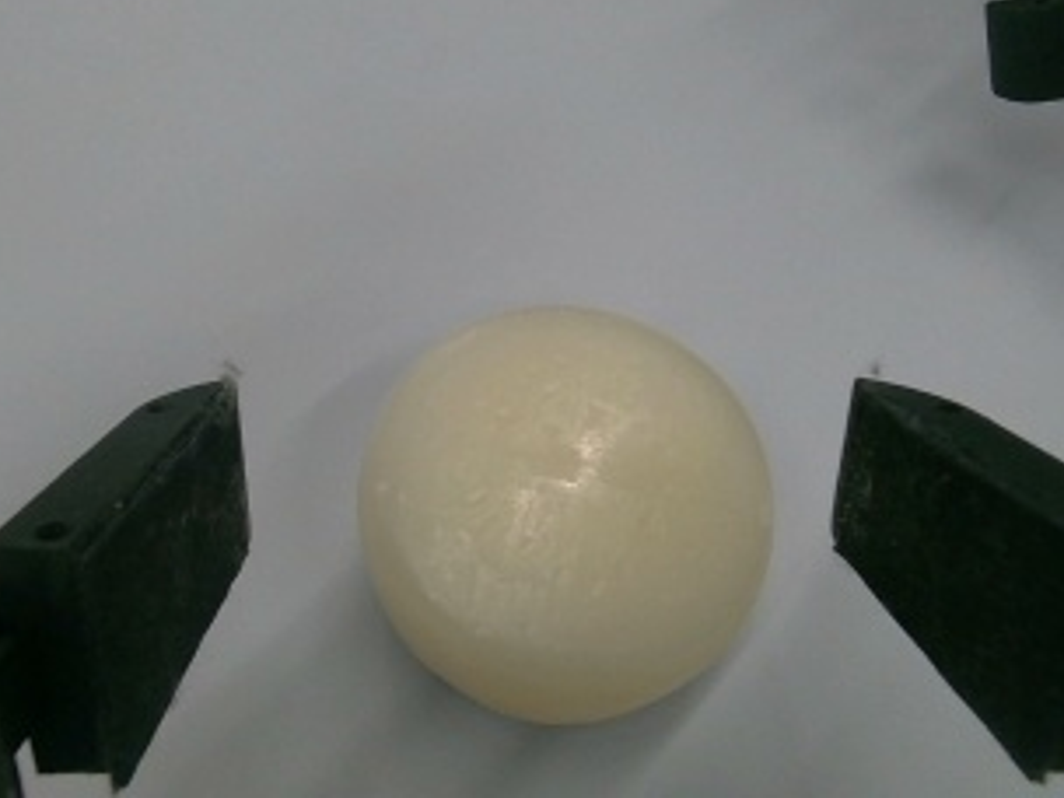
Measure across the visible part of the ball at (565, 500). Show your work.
Actual span ≈ 6.5 cm
Edge pixels: (565, 309), (565, 722)
Apparent span = 722 - 309 = 413 px
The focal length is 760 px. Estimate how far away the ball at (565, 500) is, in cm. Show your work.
Depth = focal length * actual span / apparent span = 760 * 6.5 / 413 = 12.0 cm
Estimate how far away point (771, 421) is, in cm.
16.2
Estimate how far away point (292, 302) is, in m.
0.173
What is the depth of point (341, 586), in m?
0.142
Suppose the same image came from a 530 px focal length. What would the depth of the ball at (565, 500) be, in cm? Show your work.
Depth = focal length * actual span / apparent span = 530 * 6.5 / 413 = 8.3 cm
